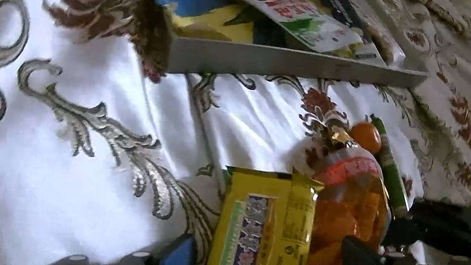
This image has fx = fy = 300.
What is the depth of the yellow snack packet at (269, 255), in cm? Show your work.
True size ≈ 5.0 cm
Endpoints: (212, 243), (305, 264)
Size in the image = √((305 - 212)² + (264 - 243)²) = 95 px
Distance from the camera = focal length × true size / size in the image = 300 × 5.0 / 95 = 15.8 cm
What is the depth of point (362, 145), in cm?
27.5
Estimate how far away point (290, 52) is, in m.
0.236
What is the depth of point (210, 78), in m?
0.220
